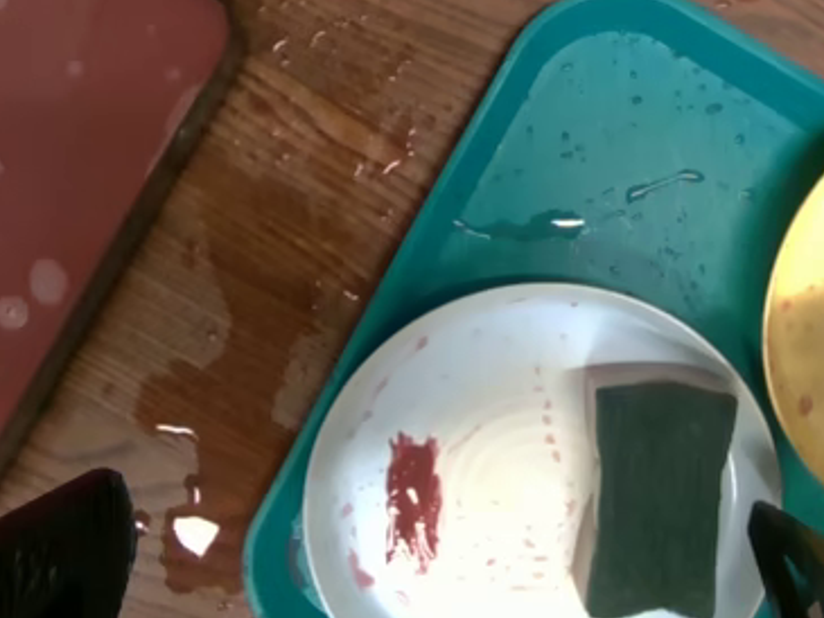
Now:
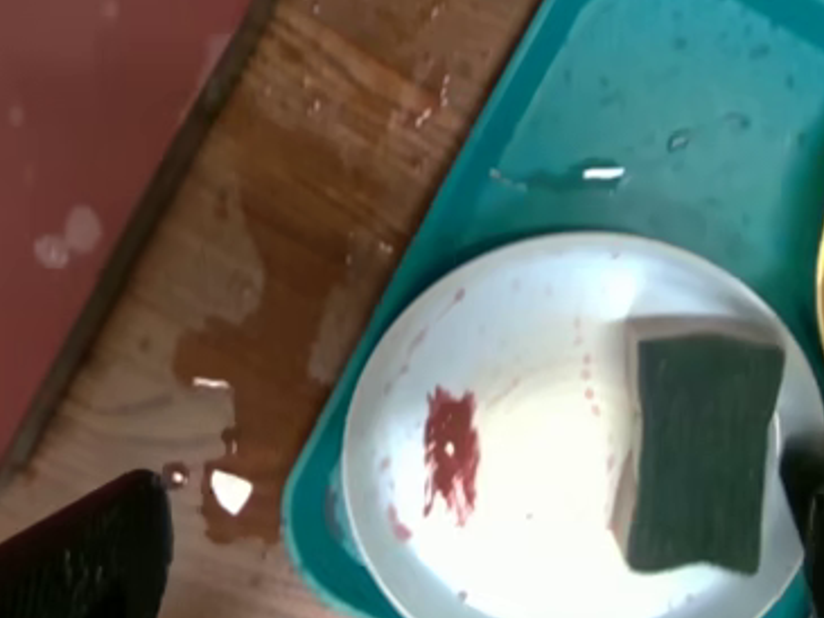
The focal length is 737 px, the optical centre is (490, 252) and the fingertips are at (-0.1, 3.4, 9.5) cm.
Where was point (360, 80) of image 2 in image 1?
[327, 131]
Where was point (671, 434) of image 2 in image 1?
[629, 480]
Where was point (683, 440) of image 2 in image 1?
[641, 486]
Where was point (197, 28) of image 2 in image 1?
[168, 79]
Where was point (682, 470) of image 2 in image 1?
[640, 516]
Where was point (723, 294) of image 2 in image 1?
[679, 343]
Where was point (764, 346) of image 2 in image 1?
[717, 394]
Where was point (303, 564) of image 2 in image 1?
[264, 614]
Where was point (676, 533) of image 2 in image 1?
[634, 579]
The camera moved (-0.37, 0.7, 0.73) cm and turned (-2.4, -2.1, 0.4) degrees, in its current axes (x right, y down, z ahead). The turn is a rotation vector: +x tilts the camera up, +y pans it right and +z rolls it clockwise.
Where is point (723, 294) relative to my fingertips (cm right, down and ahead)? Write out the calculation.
Match in image 1: (679, 343)
Lens distortion: small
Corrected for the turn = (679, 343) rotated by (2.4, 2.1, -0.4) degrees = (708, 311)
Disparity in y = 311 - 294 = 17 px
Pixels from centre = 311 - 252 = 59 px
Depth = (focal length · move down - pixels from centre · move ahead) / disparity = (737 · 0.7 - 59 · 0.73) / 17 = (515.9 - 43.07) / 17 = 472.83 / 17 = 27.8 cm
Right of the camera = (x - centre x) · depth / focal length = (723 - 490) · 27.8 / 737 = 8.8 cm
Down from the camera = (y - centre y) · depth / focal length = (294 - 252) · 27.8 / 737 = 1.6 cm
Offset = (right, down, depth) - fingertips = (8.8, 1.6, 27.8) - (-0.1, 3.4, 9.5) = (8.9, -1.8, 18.3) cm
If I closed now, would that point be between the fingertips? no
